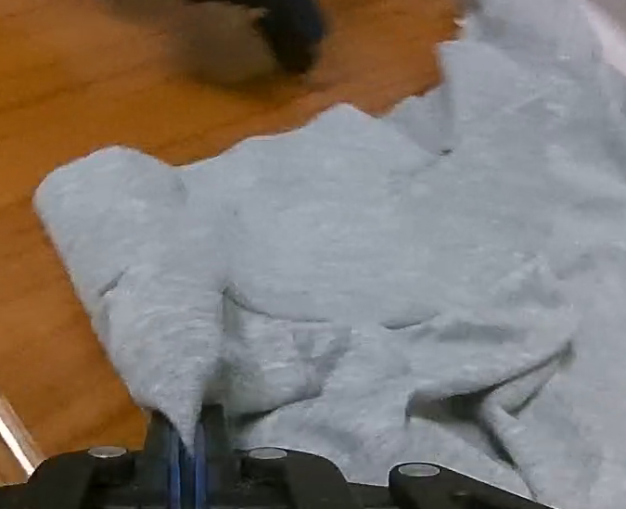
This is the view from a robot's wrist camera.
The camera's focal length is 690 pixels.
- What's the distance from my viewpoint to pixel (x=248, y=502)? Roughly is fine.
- 9cm.
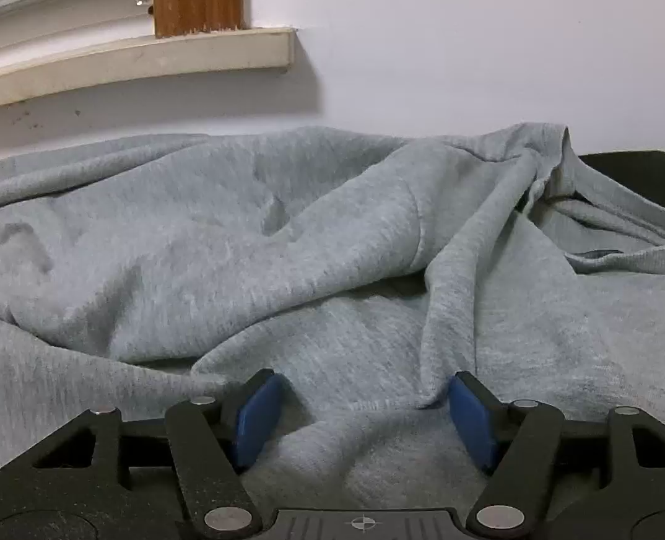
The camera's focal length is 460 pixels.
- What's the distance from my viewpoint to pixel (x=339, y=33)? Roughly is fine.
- 32cm.
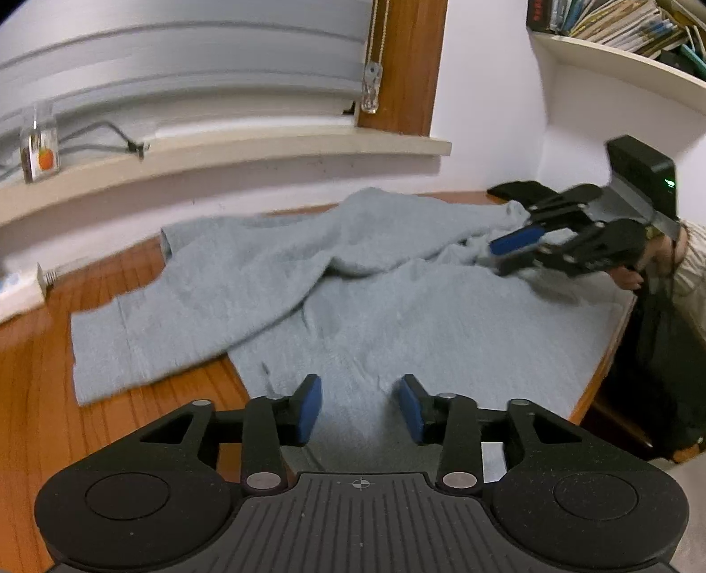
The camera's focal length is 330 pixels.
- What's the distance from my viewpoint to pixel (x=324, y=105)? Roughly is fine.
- 51cm.
